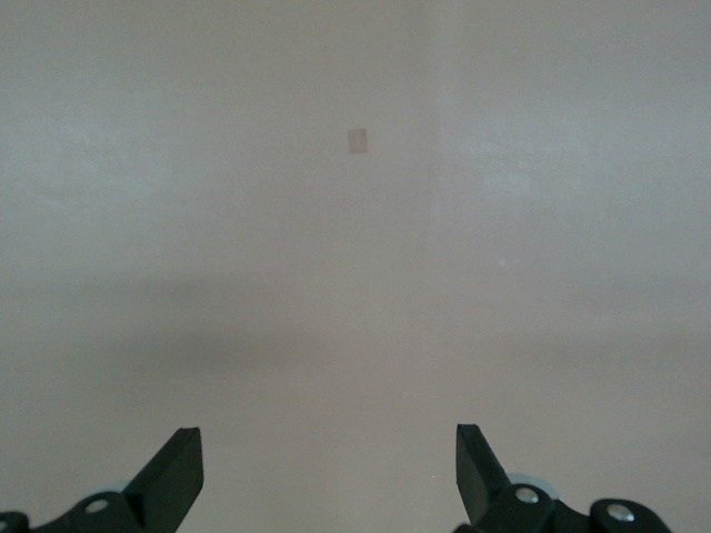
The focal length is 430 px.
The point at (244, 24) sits 0.521 meters from the camera.
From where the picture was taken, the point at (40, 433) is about 0.589 meters away.
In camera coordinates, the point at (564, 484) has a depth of 0.614 meters.
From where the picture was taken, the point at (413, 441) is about 0.602 meters away.
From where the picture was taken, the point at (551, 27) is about 0.527 meters away.
